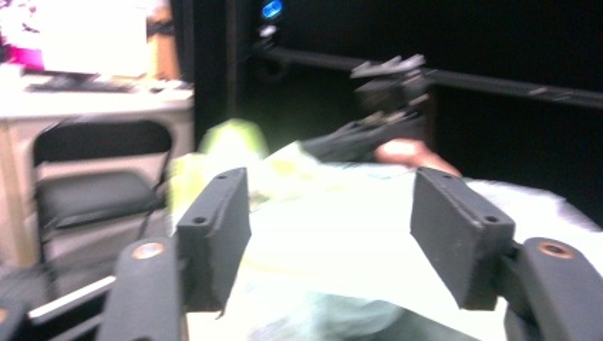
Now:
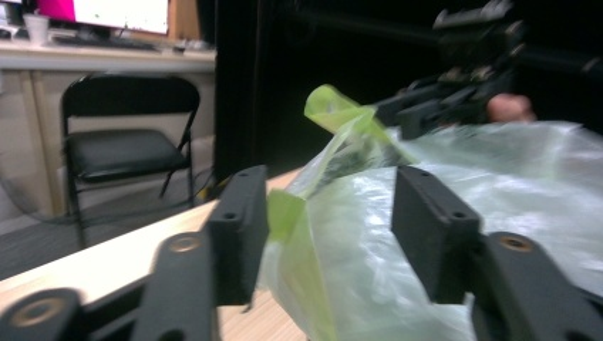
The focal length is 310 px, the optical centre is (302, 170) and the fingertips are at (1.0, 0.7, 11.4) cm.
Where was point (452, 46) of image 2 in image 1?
[372, 93]
